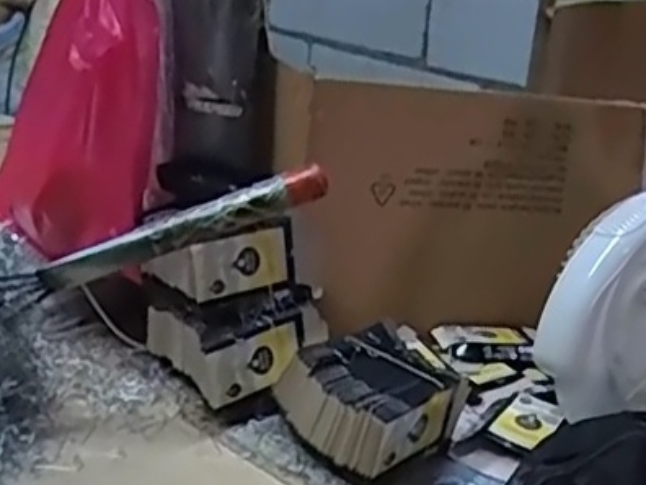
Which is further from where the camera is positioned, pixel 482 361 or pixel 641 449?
pixel 482 361

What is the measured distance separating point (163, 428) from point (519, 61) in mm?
1564

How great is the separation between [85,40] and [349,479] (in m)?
0.400

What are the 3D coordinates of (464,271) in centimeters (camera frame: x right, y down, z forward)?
(14.2, 2.9, 91.4)

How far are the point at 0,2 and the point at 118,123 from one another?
2.187 m

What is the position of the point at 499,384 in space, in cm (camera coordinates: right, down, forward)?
(16.0, 12.9, 82.1)

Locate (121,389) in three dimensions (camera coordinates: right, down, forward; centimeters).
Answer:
(-16.5, 12.1, 76.5)

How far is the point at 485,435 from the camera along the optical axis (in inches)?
28.55

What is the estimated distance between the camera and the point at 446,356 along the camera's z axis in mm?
853

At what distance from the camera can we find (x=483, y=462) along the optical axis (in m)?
0.705

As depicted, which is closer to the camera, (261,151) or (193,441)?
(193,441)

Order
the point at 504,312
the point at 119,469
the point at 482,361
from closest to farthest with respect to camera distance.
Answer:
the point at 119,469 < the point at 482,361 < the point at 504,312

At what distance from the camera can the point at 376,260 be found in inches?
35.13

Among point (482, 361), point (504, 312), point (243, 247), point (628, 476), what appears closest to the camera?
point (628, 476)

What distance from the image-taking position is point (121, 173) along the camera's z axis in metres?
0.763

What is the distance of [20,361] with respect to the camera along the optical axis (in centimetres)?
66.9

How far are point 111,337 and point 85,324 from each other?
0.035 m

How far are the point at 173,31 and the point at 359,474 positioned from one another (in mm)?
404

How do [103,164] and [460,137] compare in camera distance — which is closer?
[103,164]

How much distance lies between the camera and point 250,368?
2.375ft

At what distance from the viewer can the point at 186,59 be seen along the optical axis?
0.807m

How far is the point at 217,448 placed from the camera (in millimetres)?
693

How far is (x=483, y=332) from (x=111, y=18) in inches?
17.30
